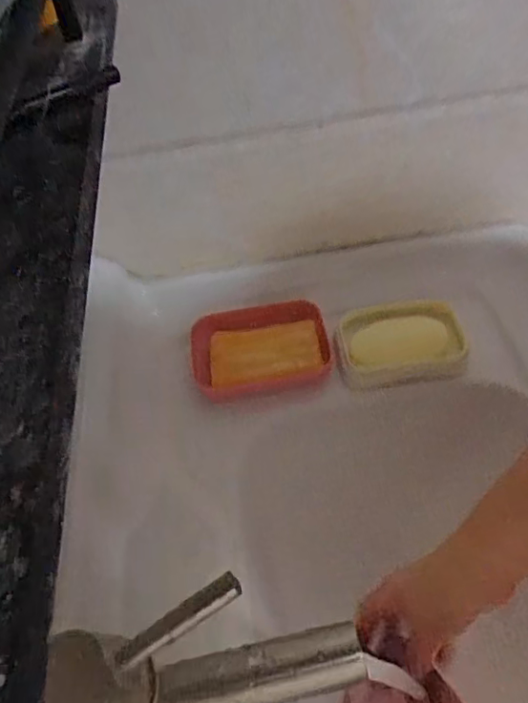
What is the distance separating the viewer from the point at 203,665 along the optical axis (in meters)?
0.29

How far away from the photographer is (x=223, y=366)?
1.751 ft

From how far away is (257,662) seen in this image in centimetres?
28.6

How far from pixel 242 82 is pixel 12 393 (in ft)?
1.26

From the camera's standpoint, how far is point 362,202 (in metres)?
0.57

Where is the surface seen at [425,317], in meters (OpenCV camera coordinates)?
(0.156, -0.033, 0.558)

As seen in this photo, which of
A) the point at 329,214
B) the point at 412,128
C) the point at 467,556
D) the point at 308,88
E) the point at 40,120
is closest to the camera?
the point at 40,120

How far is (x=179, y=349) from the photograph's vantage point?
1.891 ft

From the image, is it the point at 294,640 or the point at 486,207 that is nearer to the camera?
the point at 294,640

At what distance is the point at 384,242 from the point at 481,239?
100 millimetres

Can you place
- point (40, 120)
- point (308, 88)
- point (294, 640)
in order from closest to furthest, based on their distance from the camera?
point (40, 120)
point (294, 640)
point (308, 88)

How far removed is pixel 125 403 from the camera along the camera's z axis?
20.78 inches

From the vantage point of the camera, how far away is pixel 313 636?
0.969ft

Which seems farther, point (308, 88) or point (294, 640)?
point (308, 88)

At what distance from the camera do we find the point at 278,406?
1.739 feet

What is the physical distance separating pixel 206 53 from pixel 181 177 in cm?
11.0

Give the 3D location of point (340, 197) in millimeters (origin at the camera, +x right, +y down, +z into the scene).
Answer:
(74, -149, 560)

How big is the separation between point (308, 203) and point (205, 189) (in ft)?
0.33

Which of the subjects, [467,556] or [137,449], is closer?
[467,556]

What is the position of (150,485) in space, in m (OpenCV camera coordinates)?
(-0.096, 0.113, 0.487)

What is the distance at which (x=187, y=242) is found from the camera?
1.887ft

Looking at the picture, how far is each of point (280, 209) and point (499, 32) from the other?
0.765 ft

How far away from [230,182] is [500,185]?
26.5 cm
